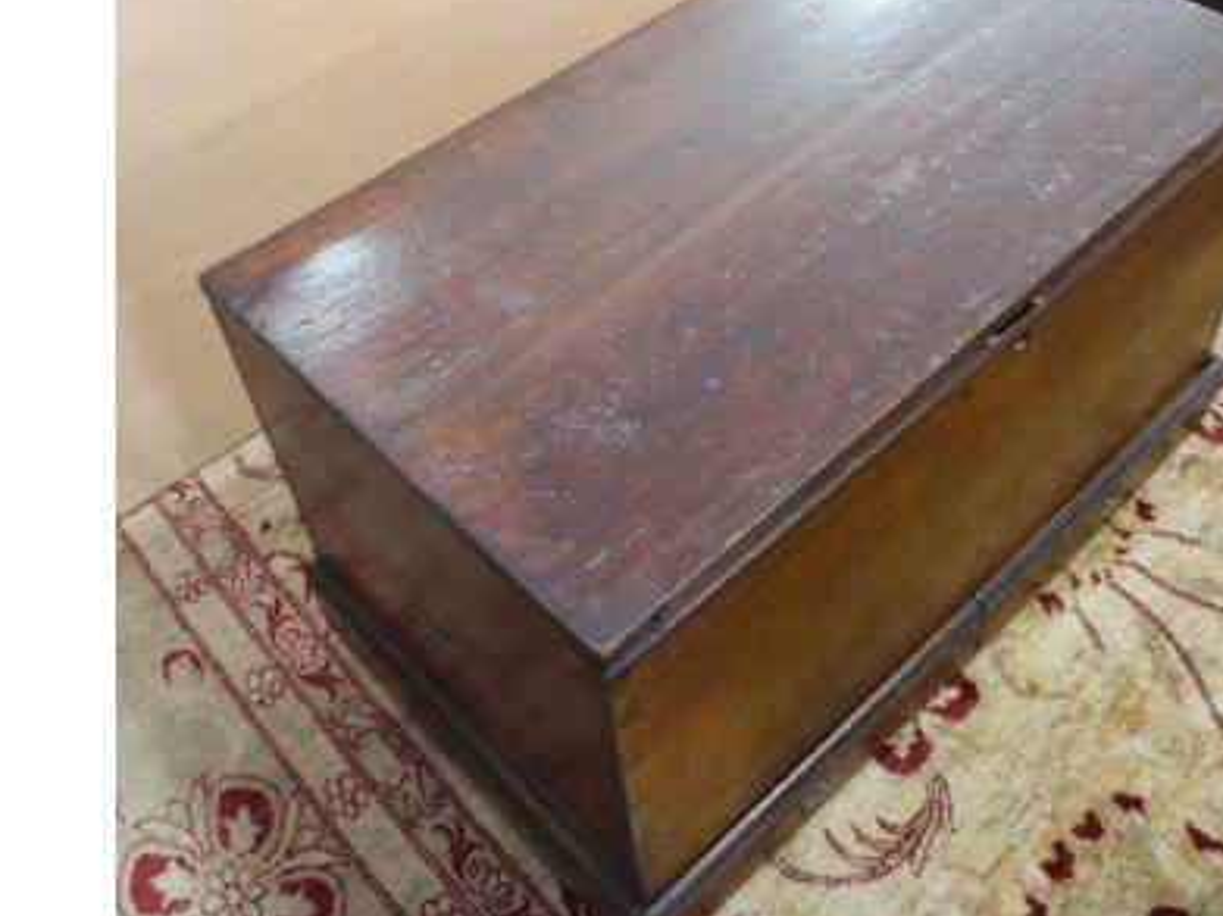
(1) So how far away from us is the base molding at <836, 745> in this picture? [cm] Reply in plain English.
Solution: Seen from the camera, the base molding at <836, 745> lies at a depth of 189.3 centimetres.
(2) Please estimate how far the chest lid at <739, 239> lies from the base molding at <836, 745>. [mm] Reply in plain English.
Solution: The straight-line distance between the chest lid at <739, 239> and the base molding at <836, 745> is 487 millimetres.
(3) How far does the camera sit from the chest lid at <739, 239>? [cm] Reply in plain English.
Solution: The chest lid at <739, 239> appears at a camera distance of 172.4 centimetres.
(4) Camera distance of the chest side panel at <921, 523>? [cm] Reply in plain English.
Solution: Measured from the camera, the chest side panel at <921, 523> is 178.0 centimetres away.
